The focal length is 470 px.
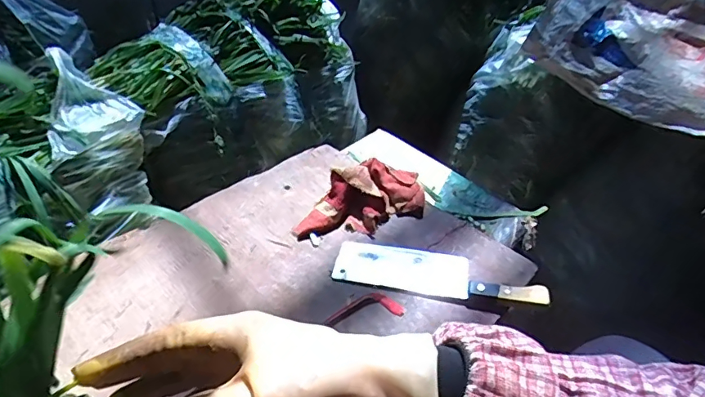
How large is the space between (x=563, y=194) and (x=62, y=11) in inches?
40.86

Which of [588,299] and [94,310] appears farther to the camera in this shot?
[588,299]

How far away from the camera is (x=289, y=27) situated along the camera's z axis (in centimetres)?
96.7

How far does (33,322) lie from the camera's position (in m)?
0.22

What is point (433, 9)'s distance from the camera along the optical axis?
1.09 metres

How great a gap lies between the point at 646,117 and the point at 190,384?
72.5cm

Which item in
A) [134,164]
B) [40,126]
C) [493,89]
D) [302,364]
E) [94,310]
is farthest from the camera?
[493,89]

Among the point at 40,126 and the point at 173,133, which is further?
the point at 173,133

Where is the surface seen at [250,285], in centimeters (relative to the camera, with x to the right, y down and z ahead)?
(-13.2, 11.3, 61.3)

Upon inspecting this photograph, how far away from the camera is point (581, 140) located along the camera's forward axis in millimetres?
846

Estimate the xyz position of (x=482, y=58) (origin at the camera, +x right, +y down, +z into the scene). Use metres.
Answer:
(0.322, -0.348, 1.162)

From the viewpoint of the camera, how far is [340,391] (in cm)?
26.0

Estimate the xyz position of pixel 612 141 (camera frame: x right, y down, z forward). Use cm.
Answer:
(44.2, -9.6, 78.8)

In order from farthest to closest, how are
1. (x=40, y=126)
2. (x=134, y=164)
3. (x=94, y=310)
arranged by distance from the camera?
(x=134, y=164), (x=40, y=126), (x=94, y=310)

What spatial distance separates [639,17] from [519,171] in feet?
1.17

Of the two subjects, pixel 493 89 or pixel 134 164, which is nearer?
pixel 134 164

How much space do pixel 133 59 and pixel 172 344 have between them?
736mm

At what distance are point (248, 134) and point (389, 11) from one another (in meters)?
0.50

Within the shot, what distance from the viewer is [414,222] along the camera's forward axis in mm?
687

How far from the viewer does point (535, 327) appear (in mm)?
1031

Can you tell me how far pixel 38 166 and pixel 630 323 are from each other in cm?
104.5

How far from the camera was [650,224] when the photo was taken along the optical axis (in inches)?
31.75

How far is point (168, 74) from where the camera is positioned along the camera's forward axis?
844mm
